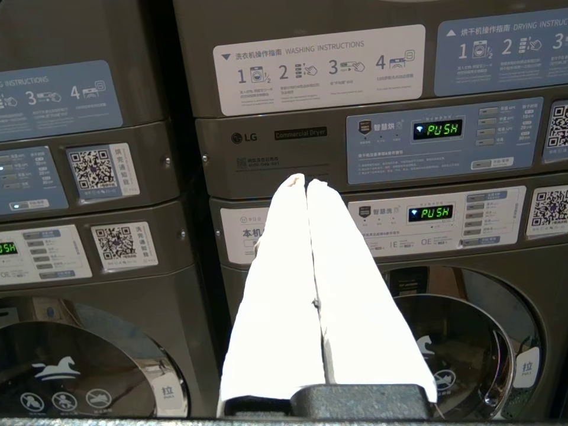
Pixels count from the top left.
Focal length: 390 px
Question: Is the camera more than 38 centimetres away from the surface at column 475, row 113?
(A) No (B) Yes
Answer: B

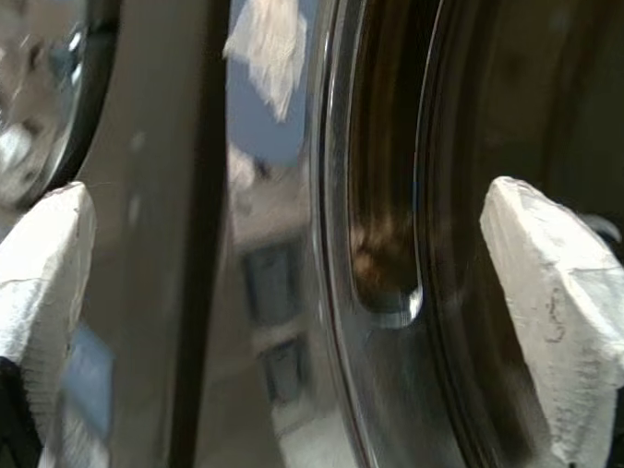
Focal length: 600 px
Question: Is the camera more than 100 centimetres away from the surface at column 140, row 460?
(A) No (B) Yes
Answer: A

